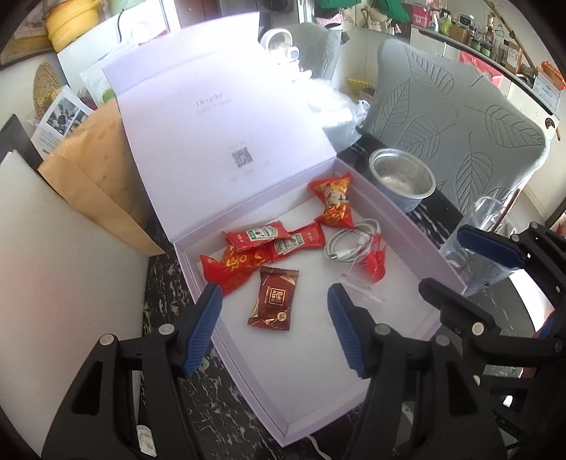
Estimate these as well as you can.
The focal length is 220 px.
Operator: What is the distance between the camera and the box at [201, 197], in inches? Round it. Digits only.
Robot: 9
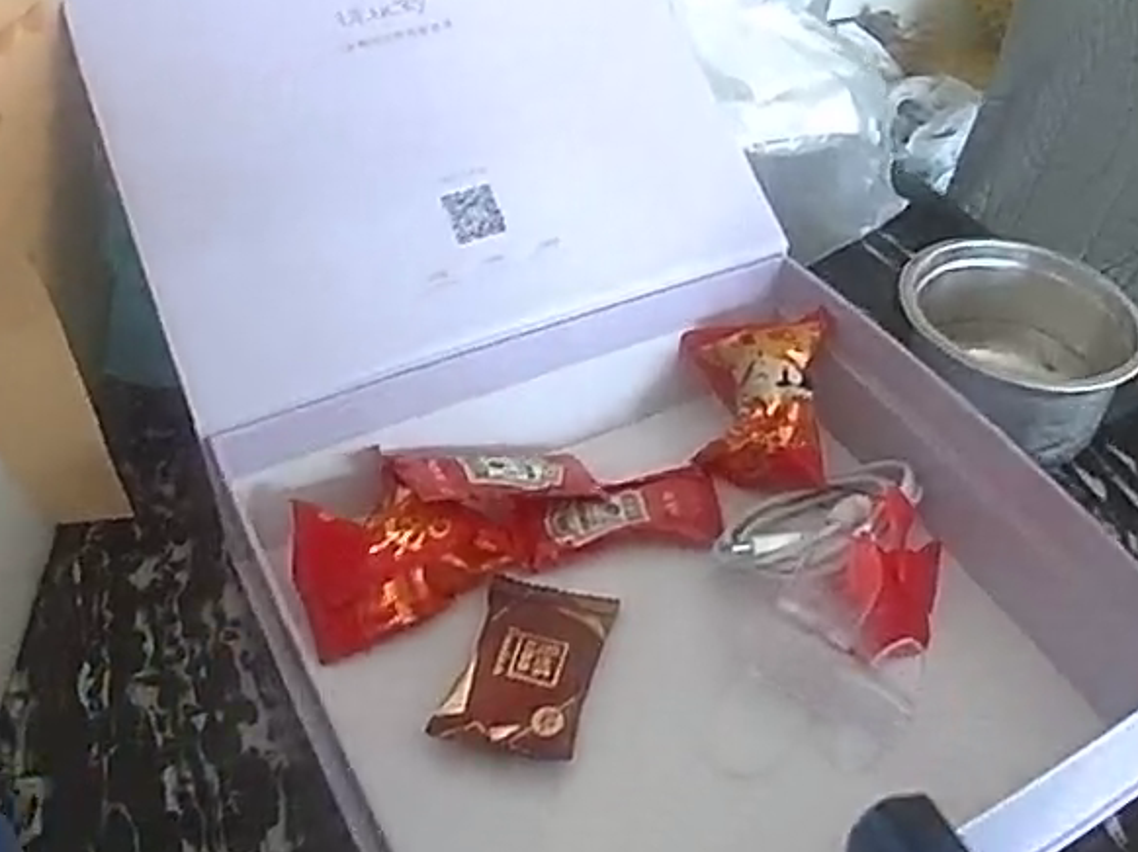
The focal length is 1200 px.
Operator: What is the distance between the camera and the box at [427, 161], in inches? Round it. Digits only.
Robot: 16
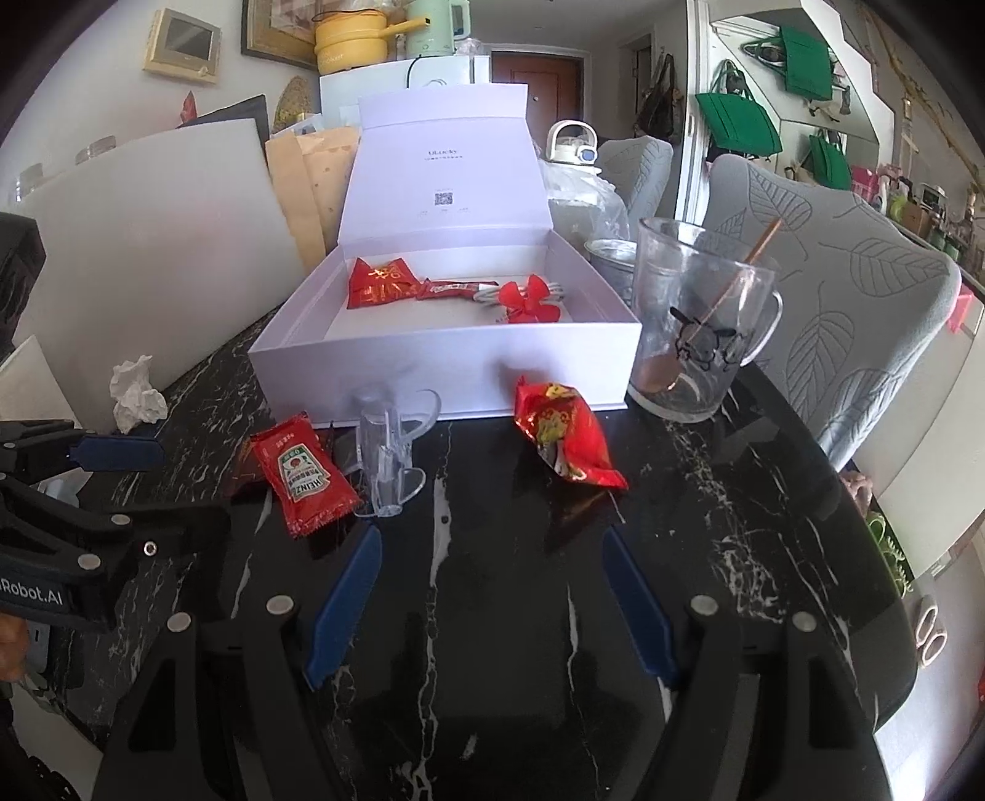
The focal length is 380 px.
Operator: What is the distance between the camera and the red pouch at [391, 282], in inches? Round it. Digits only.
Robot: 13
